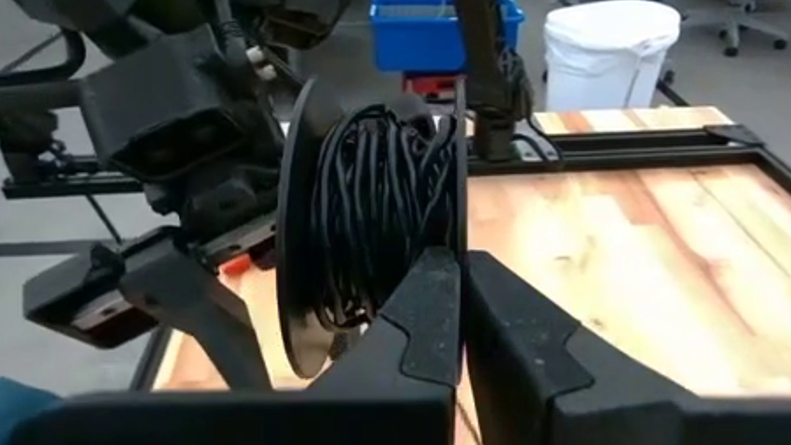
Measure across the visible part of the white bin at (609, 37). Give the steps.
Real size ≈ 38.6 cm
Edges: (545, 55), (665, 55)
Size in the image = 665 - 545 = 120 px
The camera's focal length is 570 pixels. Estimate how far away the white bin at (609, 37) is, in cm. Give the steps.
Depth = focal length * real size / size in the image = 570 * 38.6 / 120 = 183.3 cm
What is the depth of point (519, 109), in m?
0.74
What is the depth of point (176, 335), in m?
0.53
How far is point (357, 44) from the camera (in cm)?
331.7
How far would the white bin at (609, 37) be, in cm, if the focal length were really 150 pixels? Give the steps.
Depth = focal length * real size / size in the image = 150 * 38.6 / 120 = 48.2 cm
